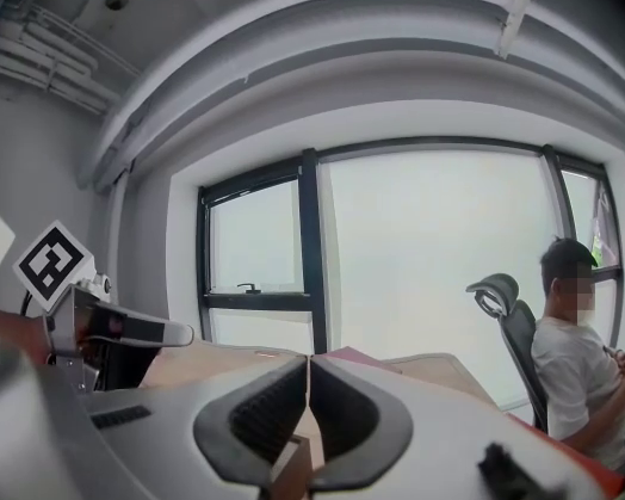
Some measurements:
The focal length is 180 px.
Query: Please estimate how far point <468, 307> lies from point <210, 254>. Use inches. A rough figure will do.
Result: about 69 inches
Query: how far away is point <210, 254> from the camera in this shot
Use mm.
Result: about 1283 millimeters
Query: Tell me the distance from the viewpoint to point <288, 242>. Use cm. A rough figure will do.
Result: about 112 centimeters
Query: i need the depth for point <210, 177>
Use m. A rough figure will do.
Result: about 1.22 meters
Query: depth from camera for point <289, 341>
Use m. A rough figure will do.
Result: about 1.04 meters
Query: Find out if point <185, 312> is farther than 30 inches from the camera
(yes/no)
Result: yes
